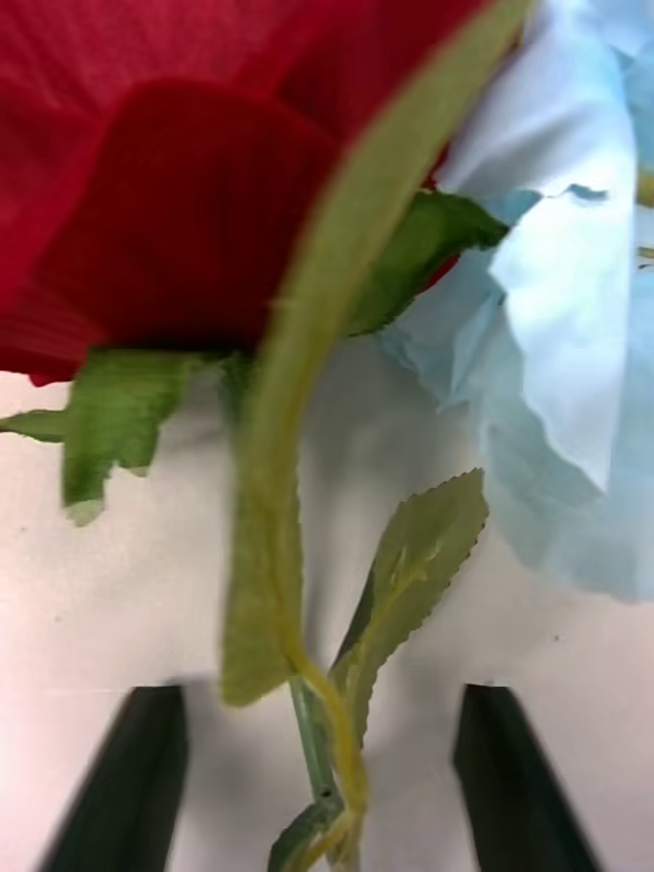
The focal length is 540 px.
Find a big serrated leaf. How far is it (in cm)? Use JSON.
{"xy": [425, 542], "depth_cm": 10.8}
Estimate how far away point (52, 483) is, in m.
0.109
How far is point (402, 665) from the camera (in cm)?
11.0
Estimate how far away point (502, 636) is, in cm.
11.2
